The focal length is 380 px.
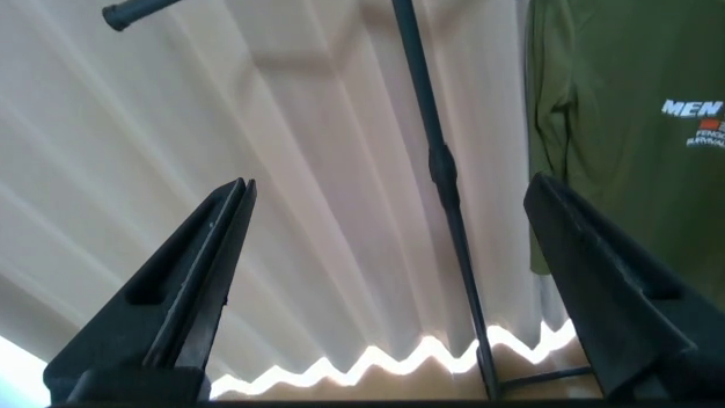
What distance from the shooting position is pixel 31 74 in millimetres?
550

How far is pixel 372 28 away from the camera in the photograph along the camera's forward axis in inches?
20.31

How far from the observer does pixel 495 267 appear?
33.45 inches

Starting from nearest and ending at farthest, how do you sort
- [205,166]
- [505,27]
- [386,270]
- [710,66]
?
[710,66] → [505,27] → [205,166] → [386,270]

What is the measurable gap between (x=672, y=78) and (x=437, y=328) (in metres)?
0.776

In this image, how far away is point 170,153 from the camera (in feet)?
2.087

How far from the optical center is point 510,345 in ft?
3.523

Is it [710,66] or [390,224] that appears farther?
[390,224]

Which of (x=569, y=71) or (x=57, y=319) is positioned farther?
(x=57, y=319)

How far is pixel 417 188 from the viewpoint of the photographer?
697 millimetres

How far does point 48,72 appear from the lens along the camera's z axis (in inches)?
21.48

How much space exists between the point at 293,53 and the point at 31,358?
1.221 meters

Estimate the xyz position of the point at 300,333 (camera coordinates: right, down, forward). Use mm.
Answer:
(-169, 351, 1020)

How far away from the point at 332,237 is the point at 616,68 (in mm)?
538

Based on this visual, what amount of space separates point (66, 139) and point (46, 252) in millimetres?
351

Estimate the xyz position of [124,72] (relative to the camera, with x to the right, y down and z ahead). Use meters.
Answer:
(-0.349, -0.193, 0.546)

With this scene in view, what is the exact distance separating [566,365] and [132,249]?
110.7cm

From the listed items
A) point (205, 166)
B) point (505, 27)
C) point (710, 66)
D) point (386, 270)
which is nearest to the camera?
point (710, 66)

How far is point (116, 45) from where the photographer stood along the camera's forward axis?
52.2cm

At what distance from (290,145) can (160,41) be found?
233 millimetres

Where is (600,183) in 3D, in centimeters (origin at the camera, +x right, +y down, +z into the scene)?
(33.2, -2.8, 52.4)

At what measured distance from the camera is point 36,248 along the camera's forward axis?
81.0 cm

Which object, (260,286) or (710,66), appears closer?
(710,66)
